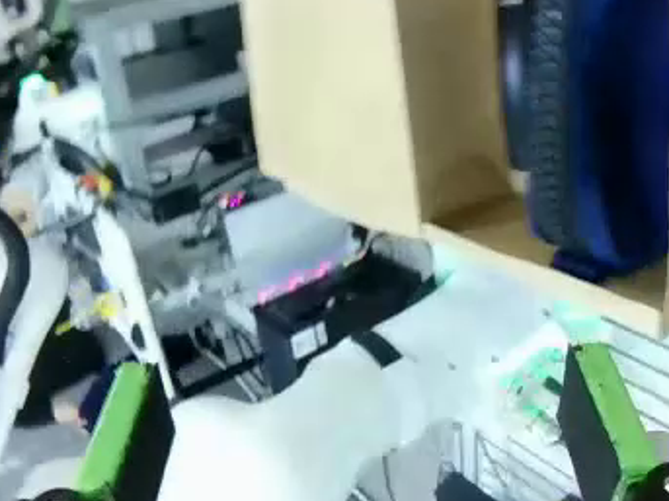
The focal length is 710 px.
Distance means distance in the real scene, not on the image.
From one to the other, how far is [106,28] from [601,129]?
1.773 metres

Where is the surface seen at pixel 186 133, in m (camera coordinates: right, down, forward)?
(-0.530, -0.414, 2.476)

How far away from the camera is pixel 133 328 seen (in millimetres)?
2276

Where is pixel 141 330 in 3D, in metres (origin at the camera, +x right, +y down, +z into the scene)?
(-0.609, 0.259, 2.190)

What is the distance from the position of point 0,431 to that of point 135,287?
1522 millimetres

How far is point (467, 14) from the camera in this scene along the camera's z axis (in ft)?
1.359

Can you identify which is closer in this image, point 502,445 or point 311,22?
point 311,22

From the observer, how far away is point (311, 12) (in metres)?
0.457

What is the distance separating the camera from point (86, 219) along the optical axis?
231.9 centimetres

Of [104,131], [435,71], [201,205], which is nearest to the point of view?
[435,71]

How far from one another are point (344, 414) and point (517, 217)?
0.779ft

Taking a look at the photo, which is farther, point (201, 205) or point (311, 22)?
point (201, 205)

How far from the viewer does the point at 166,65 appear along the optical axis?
90.71 inches

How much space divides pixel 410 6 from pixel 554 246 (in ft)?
0.527

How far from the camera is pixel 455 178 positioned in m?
0.450

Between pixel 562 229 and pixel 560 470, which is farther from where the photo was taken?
pixel 560 470

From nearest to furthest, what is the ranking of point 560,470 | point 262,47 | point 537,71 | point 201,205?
point 537,71 < point 262,47 < point 560,470 < point 201,205

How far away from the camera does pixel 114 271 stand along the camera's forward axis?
2235 millimetres

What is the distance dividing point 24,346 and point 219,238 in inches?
68.16

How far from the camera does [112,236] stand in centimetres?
214.1

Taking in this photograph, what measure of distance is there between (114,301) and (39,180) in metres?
0.756

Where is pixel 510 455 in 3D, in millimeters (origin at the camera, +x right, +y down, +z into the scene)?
(219, 258, 849)

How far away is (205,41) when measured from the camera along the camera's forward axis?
8.165 feet
